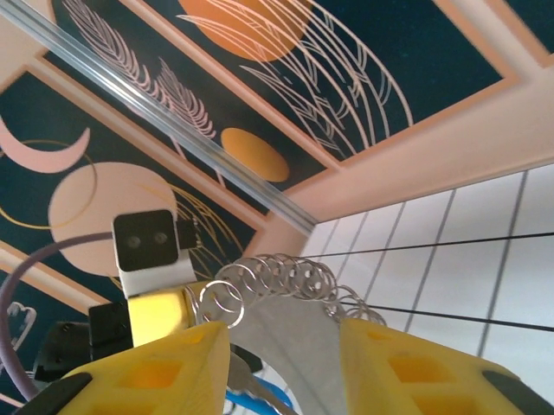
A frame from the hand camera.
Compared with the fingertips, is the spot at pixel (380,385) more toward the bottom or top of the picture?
Bottom.

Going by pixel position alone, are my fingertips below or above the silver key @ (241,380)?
Above.

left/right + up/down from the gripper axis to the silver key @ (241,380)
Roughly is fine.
Left by 2 cm and down by 7 cm.

